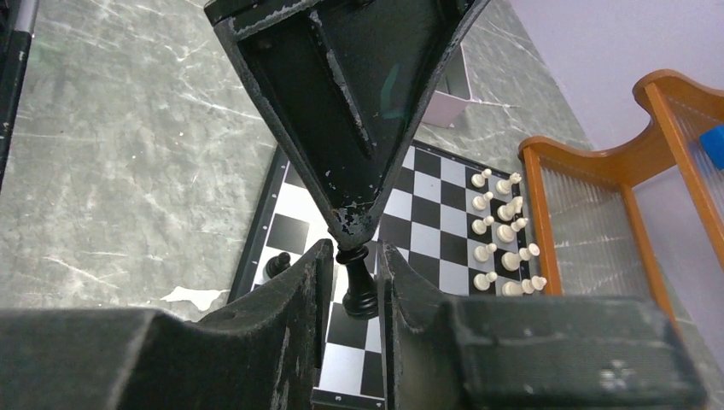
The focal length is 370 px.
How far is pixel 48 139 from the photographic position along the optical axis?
29.2 centimetres

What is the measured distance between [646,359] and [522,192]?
0.468 m

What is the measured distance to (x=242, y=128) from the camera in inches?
14.32

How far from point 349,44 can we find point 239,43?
0.095ft

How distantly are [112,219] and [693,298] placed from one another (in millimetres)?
663

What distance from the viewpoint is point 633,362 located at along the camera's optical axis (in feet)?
0.102

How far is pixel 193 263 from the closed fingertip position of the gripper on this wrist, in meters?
0.193

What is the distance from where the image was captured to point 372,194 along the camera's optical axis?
12.7 cm

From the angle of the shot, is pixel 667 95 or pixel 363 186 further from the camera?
pixel 667 95

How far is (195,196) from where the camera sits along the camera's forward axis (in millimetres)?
314

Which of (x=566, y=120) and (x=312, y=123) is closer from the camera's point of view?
(x=312, y=123)

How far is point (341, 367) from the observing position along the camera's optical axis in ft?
0.905

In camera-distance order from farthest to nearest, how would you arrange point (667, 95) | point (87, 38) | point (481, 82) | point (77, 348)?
point (481, 82) → point (667, 95) → point (87, 38) → point (77, 348)

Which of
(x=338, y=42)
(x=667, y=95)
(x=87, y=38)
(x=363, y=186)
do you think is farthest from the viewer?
(x=667, y=95)

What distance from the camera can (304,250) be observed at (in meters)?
0.309

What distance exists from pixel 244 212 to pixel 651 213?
55.1 centimetres

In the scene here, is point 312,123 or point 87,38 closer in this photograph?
point 312,123

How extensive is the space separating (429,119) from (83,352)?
0.452m

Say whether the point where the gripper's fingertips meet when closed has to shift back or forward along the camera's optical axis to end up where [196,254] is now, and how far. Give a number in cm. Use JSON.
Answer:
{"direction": "forward", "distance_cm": 14.3}

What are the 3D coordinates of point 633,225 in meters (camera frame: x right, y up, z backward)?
(0.361, -0.031, -0.499)

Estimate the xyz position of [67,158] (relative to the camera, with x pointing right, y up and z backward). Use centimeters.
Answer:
(-23.9, 3.6, -29.1)

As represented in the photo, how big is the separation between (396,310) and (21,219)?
0.309 metres

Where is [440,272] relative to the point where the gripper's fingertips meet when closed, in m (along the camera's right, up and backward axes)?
(0.073, -0.046, -0.198)

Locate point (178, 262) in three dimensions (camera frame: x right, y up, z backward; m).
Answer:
(-0.147, -0.046, -0.285)

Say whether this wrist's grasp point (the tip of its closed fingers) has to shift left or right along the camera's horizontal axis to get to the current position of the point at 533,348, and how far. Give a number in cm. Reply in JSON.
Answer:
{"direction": "right", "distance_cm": 2.0}

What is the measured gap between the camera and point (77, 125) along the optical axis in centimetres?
30.6

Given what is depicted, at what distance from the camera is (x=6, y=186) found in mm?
266
